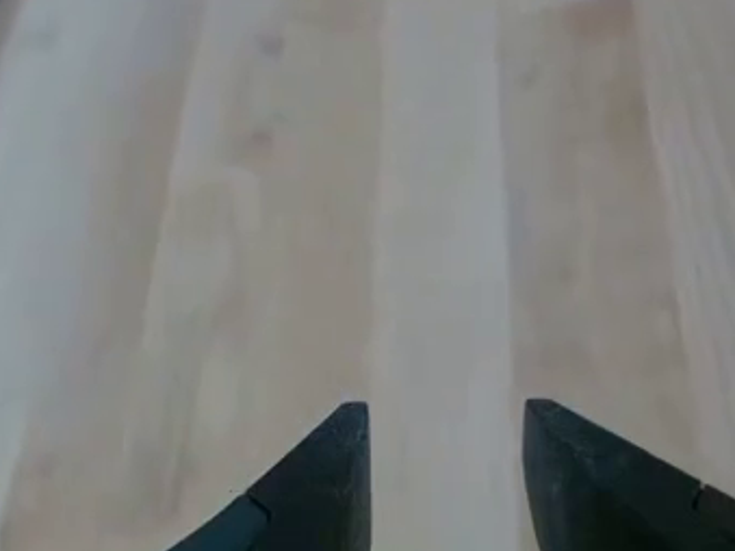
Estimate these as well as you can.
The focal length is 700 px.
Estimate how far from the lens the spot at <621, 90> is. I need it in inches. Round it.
9 inches
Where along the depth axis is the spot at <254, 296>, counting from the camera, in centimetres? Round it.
25 centimetres
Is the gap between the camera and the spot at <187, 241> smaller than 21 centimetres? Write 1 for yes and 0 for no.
0
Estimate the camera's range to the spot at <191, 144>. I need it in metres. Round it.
0.30 metres
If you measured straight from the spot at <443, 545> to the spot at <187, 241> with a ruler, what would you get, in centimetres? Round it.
15 centimetres
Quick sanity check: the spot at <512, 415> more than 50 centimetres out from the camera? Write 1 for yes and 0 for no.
0
